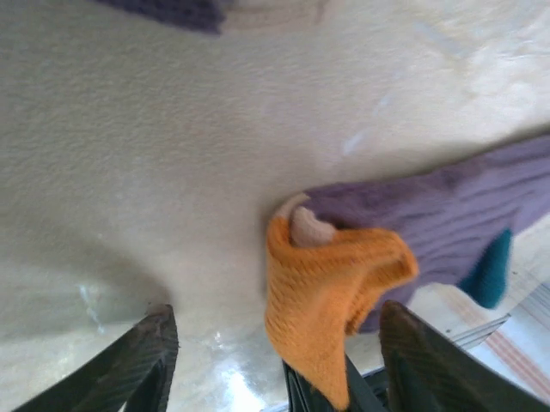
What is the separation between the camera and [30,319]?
7.7 centimetres

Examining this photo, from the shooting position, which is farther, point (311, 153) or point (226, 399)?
point (226, 399)

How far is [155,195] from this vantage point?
7.2 centimetres

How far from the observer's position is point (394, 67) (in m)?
0.081

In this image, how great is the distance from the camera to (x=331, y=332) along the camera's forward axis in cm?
10.0

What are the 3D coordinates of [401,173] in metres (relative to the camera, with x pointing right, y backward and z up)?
(0.044, -0.113, 0.010)

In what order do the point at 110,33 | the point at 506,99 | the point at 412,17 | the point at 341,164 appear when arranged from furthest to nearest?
the point at 506,99, the point at 341,164, the point at 412,17, the point at 110,33

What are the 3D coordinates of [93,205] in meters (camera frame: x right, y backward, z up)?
(-0.035, -0.066, 0.000)

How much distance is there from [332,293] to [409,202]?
4.2cm

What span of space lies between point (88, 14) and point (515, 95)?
0.431 feet

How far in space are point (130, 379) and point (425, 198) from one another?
0.323ft

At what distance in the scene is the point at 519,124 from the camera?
0.432ft

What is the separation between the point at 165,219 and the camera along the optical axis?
0.253 feet

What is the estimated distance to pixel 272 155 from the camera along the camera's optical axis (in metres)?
0.081

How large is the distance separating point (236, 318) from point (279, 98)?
0.082 metres

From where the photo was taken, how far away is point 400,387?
8.1 cm

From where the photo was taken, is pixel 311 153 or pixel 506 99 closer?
pixel 311 153

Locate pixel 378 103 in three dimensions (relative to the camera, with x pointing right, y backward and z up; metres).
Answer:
(0.028, -0.086, 0.026)

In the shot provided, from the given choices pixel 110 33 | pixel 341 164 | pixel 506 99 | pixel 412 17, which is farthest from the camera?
pixel 506 99

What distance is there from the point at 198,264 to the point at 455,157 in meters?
0.100

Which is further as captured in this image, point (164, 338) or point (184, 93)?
point (164, 338)

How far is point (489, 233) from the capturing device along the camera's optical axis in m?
0.157
